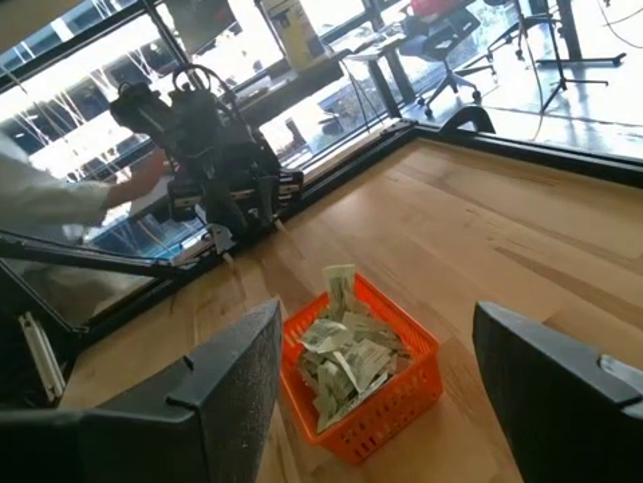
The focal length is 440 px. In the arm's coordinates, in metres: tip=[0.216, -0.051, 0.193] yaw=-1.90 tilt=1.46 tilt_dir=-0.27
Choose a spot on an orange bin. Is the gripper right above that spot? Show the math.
Orange bin: pixel (407, 395)
Going straight down, the gripper lands: below the picture
Offset right in the picture ≈ -0.050 m
Offset up in the picture ≈ 0.137 m
Picture right, in the arm's axes = (cos(yaw), sin(yaw)) = (cos(-1.90), sin(-1.90)) = (-0.323, -0.946)
Picture up, in the arm's axes = (-sin(yaw), cos(yaw)) = (0.946, -0.323)
Move = offset right × picture right + offset up × picture up = -0.050 × (-0.323, -0.946) + 0.137 × (0.946, -0.323) = (0.146, 0.003) m
New position = tip + move = (0.216, -0.051) + (0.146, 0.003) = (0.362, -0.048) m
Length of the move = √(0.146² + 0.003²) = 0.146 m
Lined up (within 0.02 m)? 0.146 ≥ 0.02, so no
